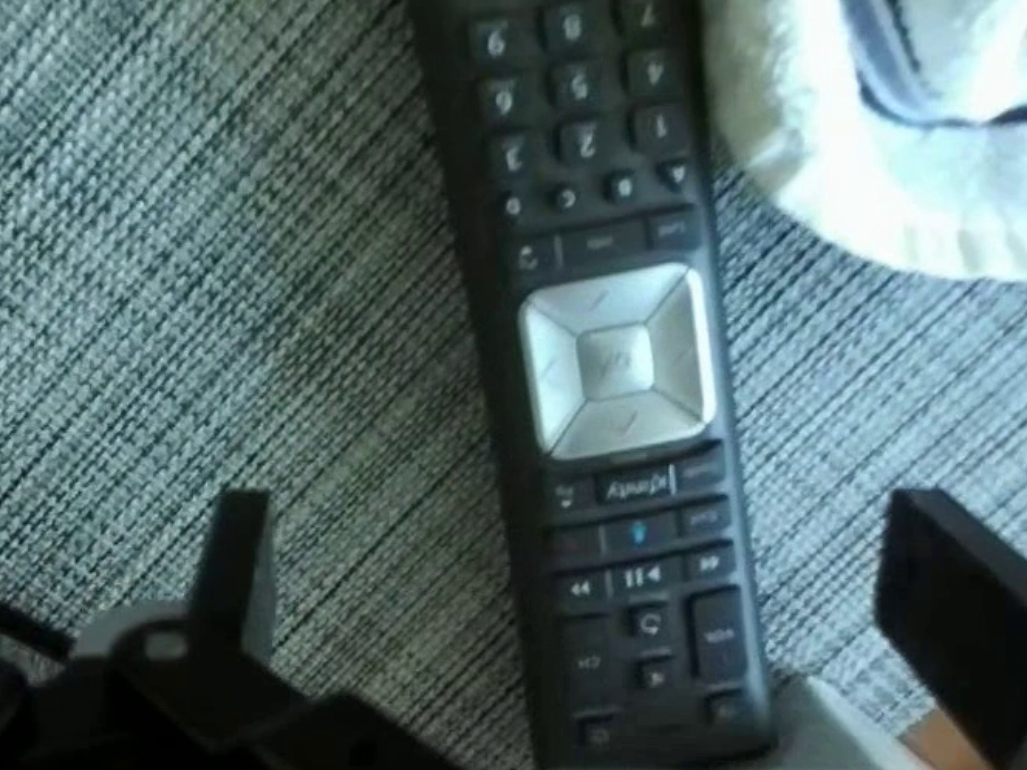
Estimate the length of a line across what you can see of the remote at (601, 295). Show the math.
Actual size ~ 4.6 cm
Edge pixels: (471, 313), (719, 279)
Apparent size = sqrt((719 - 471)**2 + (313 - 279)**2) = 250 px
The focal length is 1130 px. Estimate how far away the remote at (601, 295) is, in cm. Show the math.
Depth = focal length * actual size / apparent size = 1130 * 4.6 / 250 = 20.8 cm
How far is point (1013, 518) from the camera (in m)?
0.255
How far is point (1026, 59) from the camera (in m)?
0.194
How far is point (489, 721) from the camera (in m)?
0.263
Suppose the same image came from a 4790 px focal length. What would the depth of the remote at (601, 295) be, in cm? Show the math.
Depth = focal length * actual size / apparent size = 4790 * 4.6 / 250 = 88.1 cm
